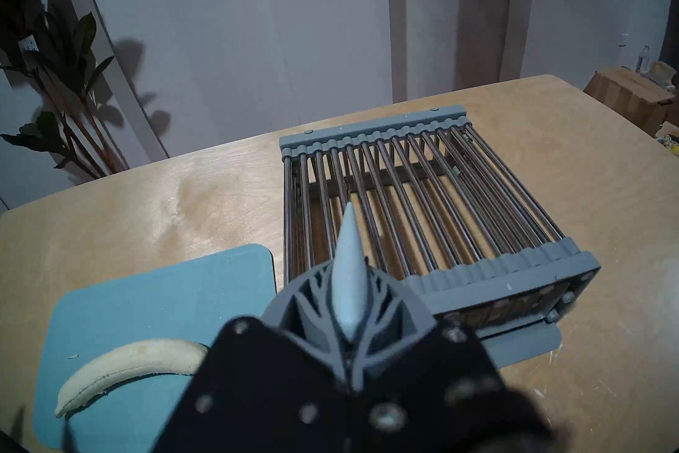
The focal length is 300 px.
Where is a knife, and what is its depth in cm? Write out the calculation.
Location: (348, 272)
Edges: (331, 271), (368, 271)
Span in pixels = 368 - 331 = 37 px
Real span: about 1.3 cm
Distance from the camera = focal length * real span / span in pixels = 300 * 1.3 / 37 = 10.5 cm
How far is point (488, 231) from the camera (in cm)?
20.5
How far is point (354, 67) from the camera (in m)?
1.44
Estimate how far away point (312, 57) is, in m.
1.37
